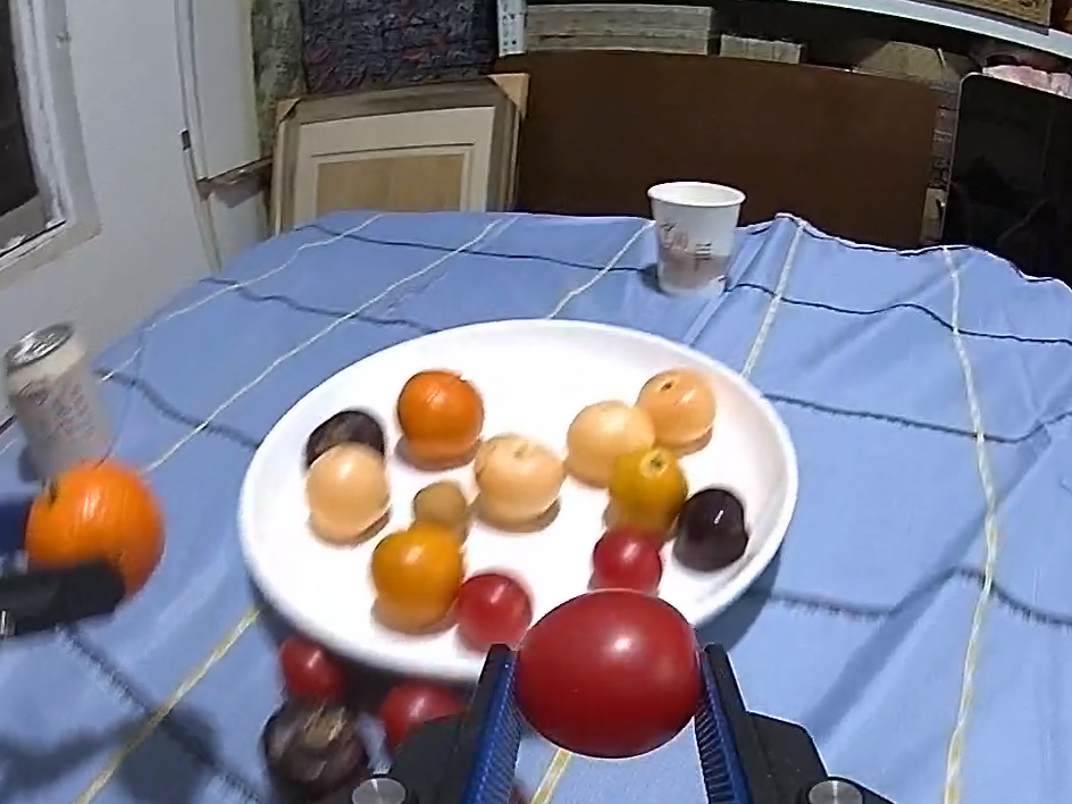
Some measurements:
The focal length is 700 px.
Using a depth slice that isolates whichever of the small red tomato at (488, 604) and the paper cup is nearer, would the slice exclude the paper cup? yes
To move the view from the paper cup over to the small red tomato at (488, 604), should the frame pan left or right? left
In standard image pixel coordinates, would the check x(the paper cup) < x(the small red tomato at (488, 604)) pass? no
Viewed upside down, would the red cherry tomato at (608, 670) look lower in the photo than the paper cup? no
